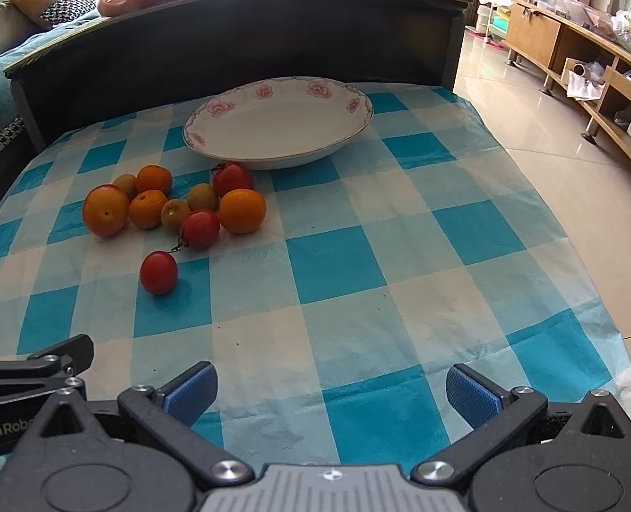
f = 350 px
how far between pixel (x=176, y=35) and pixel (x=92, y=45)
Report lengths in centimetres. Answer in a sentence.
Pixel (x=92, y=45) lies at a distance from pixel (x=176, y=35) of about 11.8 centimeters.
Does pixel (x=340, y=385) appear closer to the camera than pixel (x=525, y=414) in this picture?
no
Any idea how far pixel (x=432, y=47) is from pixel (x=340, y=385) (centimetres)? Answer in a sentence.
The segment joining pixel (x=432, y=47) and pixel (x=340, y=385) has a length of 42.3 centimeters.
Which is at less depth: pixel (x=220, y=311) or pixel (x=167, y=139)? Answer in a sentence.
Of pixel (x=220, y=311) and pixel (x=167, y=139), nearest the camera position is pixel (x=220, y=311).
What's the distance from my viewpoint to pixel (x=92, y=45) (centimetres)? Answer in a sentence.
From where the picture was taken, pixel (x=92, y=45) is about 32.6 centimeters away.
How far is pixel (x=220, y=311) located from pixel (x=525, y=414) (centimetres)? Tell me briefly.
Between pixel (x=220, y=311) and pixel (x=525, y=414), the distance is 18.2 centimeters.
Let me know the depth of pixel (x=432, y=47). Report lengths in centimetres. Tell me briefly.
Pixel (x=432, y=47) is at a depth of 38.3 centimeters.
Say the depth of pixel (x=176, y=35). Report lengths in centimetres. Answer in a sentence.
From the look of it, pixel (x=176, y=35) is 34.6 centimeters from the camera.
